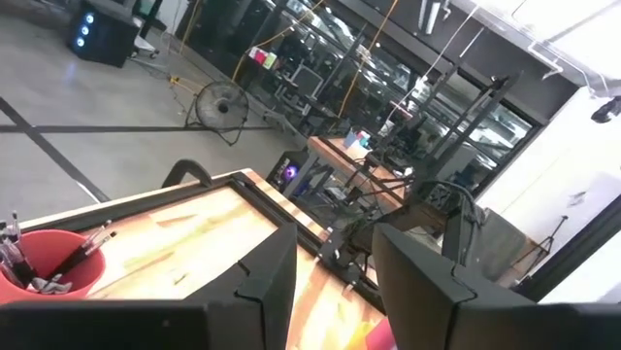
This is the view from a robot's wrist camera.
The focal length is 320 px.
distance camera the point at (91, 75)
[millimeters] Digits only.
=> 2864
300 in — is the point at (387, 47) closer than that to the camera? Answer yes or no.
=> Yes
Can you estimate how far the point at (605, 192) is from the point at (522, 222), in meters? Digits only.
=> 1.021
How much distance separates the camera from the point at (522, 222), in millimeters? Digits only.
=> 4540
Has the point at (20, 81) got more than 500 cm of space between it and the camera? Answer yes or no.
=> No
